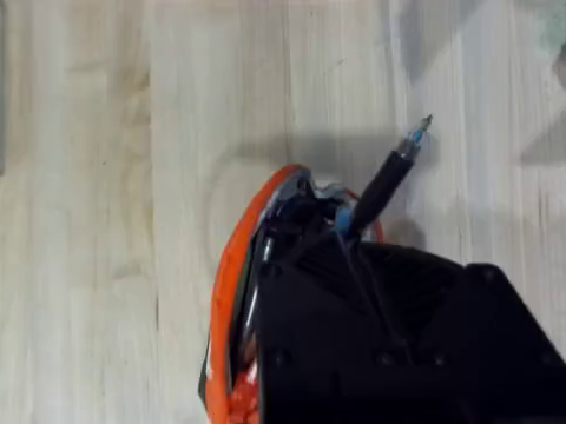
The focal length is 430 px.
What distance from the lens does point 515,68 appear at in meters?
0.377

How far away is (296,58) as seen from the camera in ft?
1.304

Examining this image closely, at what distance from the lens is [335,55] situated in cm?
39.3

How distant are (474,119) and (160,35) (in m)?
0.298

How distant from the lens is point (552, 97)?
1.226 ft

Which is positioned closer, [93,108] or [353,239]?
[353,239]

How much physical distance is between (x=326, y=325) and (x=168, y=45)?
0.364 meters

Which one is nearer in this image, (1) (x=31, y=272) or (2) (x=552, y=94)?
(2) (x=552, y=94)

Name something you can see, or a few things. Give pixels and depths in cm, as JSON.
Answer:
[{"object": "dark pen", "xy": [384, 183], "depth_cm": 18.6}]

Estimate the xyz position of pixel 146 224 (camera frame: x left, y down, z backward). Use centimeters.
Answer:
(13.2, 1.2, -40.7)

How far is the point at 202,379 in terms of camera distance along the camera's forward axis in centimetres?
38.1

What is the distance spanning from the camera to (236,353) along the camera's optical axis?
0.993 feet

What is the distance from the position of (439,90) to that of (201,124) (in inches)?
8.44

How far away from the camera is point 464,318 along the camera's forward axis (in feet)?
0.468

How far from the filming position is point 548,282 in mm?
367

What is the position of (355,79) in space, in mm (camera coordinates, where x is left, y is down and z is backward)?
(-64, -118, -390)

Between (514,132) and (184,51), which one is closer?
(514,132)

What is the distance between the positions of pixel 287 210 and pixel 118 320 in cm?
22.1
